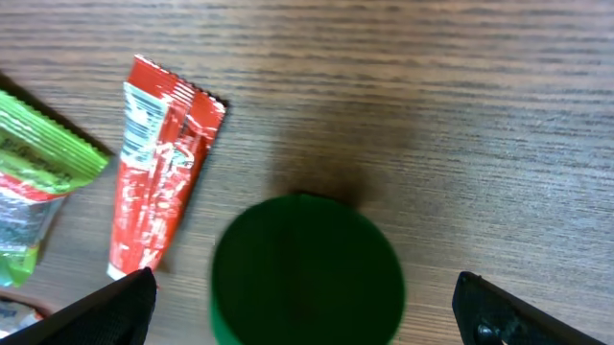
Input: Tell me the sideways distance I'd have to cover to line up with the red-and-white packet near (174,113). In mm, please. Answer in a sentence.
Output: The arm's lateral step to align the jaws with the red-and-white packet near (174,113) is 46 millimeters left.
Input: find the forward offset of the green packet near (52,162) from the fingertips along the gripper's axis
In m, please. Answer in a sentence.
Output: For the fingertips to be even with the green packet near (52,162), the arm must advance 0.046 meters.
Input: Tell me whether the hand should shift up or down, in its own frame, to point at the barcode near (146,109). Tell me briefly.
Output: It's up.
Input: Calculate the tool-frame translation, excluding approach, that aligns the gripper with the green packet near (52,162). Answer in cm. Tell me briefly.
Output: Move the gripper 10.6 centimeters left and 2.1 centimeters up.
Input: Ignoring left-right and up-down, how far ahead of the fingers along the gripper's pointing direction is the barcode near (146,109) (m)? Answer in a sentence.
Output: In the pointing direction, the distance still to close between the jaws and the barcode near (146,109) is 0.037 meters.
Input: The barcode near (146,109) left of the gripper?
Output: Yep
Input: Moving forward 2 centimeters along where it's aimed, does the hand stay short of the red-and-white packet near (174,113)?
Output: Yep
